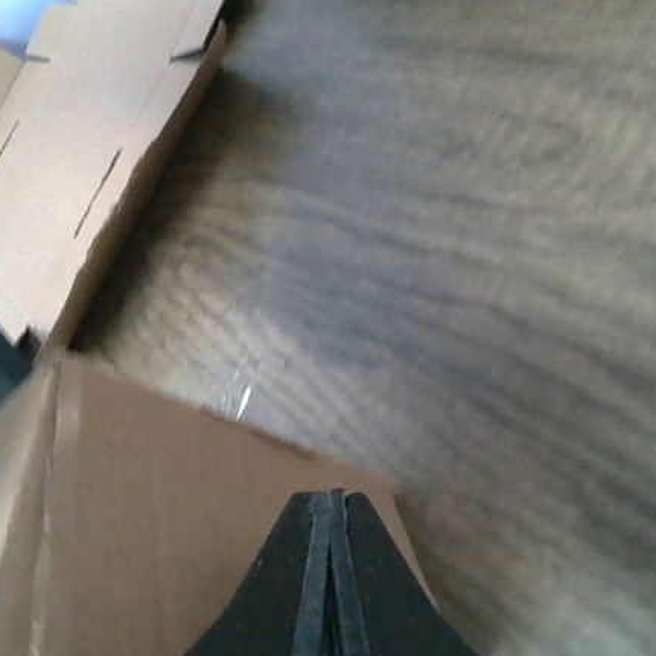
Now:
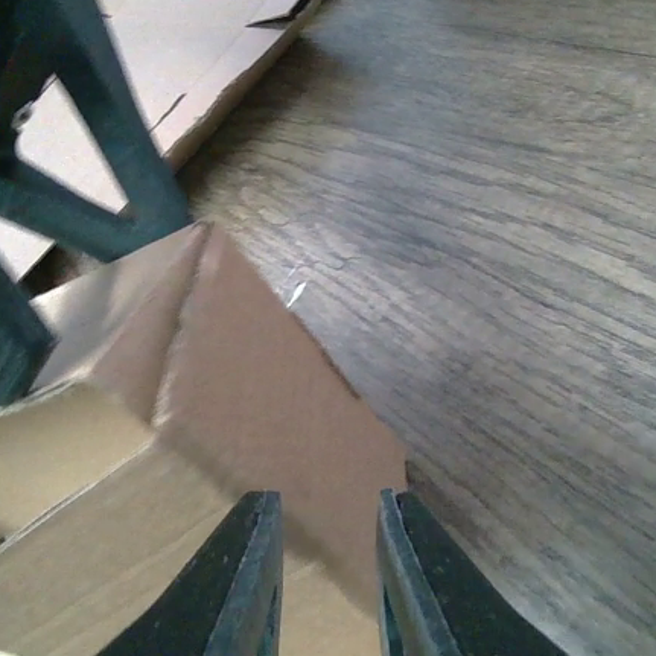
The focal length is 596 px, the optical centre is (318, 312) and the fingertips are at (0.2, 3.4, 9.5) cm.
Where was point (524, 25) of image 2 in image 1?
[448, 32]
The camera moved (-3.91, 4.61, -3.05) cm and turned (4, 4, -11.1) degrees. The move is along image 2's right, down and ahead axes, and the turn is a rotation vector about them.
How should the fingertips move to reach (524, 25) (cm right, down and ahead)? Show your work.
In image 1: (448, 32)
Lens distortion: small
Without the rotation = (448, 32) rotated by (-4, -4, 11.1) degrees = (447, 109)
Shift in y = 109 - 25 = 84 px
Pixels from centre = 109 - 312 = -203 px
Depth = (focal length * move down - pixels from centre * move ahead) / shift = (596 * 4.61 - (-203) * (-3.05)) / 84 = (2747.56 - 619.15) / 84 = 2128.41 / 84 = 25.3 cm
Right of the camera ≈ 8.9 cm
Down from the camera ≈ -12.4 cm
From the fingertips = (right, down, depth) - fingertips = (8.9, -12.4, 25.3) - (0.2, 3.4, 9.5) = (8.7, -15.8, 15.8) cm
Is that point where the fingertips would close? no
